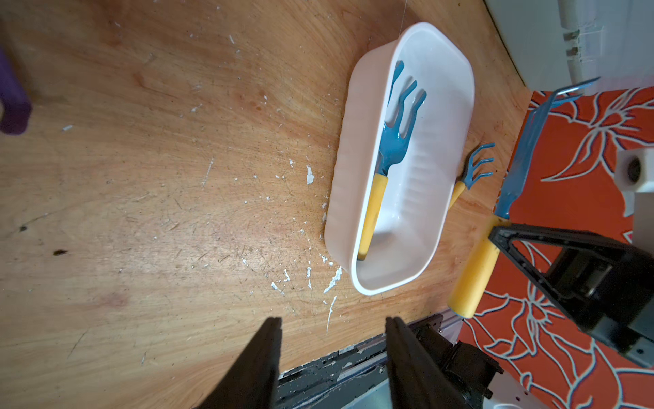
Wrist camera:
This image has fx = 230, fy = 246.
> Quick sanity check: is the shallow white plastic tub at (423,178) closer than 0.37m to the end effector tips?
Yes
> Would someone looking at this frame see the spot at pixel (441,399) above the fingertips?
No
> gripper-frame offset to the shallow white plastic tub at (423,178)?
Right by 0.129m / down by 0.033m / forward by 0.234m
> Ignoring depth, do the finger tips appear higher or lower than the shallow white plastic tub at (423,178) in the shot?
Lower
